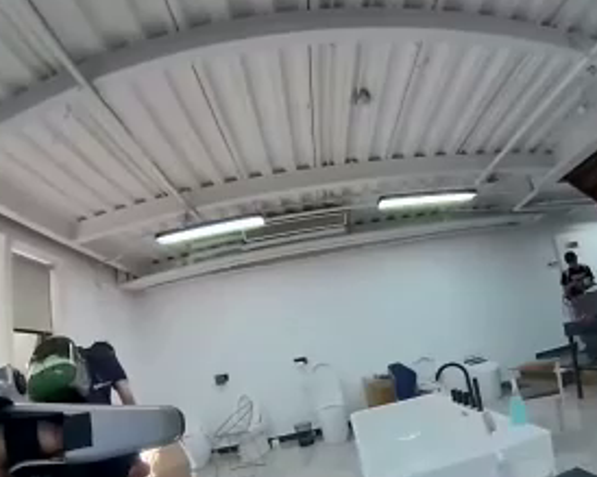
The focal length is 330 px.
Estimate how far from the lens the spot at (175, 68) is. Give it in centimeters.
Looks like 214.5 cm.
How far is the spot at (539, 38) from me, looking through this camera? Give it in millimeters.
Approximately 1739 mm.
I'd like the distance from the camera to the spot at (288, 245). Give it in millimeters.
About 4457 mm from the camera.
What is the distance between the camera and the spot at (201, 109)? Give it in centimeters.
Looks like 254.8 cm.
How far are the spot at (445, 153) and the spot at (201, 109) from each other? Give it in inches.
It's about 95.6 in.
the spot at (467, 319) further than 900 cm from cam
Nope.
